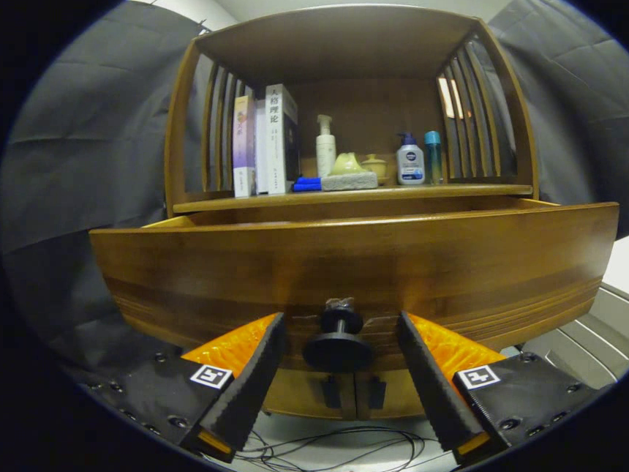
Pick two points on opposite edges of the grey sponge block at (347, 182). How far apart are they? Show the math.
Physical span ~ 7.0 cm
Edge pixels: (321, 185), (376, 179)
Span in the image = sqrt((376 - 321)**2 + (185 - 179)**2) = 55 px
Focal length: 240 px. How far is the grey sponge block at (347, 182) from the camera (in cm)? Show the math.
Distance = focal length * physical span / span in the image = 240 * 7.0 / 55 = 30.5 cm
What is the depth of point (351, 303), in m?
0.139
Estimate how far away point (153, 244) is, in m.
0.137
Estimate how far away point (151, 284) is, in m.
0.145
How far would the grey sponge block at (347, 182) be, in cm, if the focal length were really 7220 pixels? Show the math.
Distance = focal length * physical span / span in the image = 7220 * 7.0 / 55 = 918.9 cm
